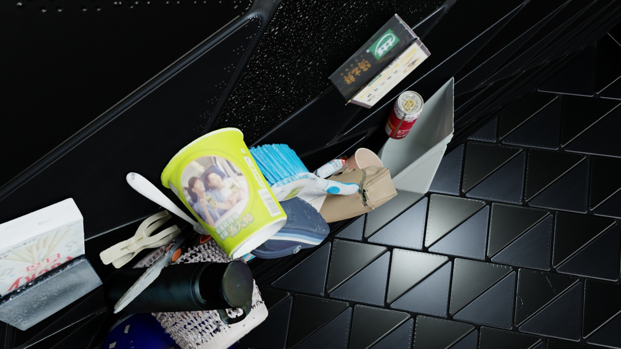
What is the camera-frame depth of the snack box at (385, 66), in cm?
57.2
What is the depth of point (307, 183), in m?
0.684
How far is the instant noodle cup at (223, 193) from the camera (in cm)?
51.9
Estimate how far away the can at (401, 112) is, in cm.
90.4
